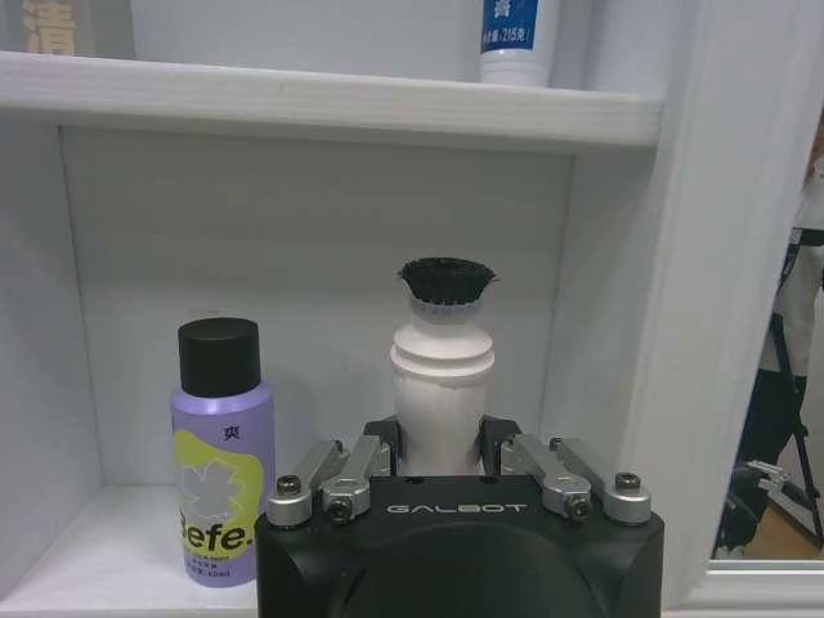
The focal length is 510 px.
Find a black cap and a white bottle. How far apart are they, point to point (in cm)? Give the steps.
Black cap: pixel (219, 346), depth ≈ 21.4 cm
White bottle: pixel (519, 32), depth ≈ 22.5 cm
Difference across the image ≈ 19.1 cm
Depth difference = 22.5 - 21.4 = 1.1 cm
Straight-line distance = √(difference across the image² + depth difference²) = √(19.1² + 1.1²) = 19.1 cm
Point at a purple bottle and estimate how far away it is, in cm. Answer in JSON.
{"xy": [222, 404], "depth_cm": 21.7}
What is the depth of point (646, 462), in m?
0.194
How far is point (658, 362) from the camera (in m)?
0.185
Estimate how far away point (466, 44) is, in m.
0.250
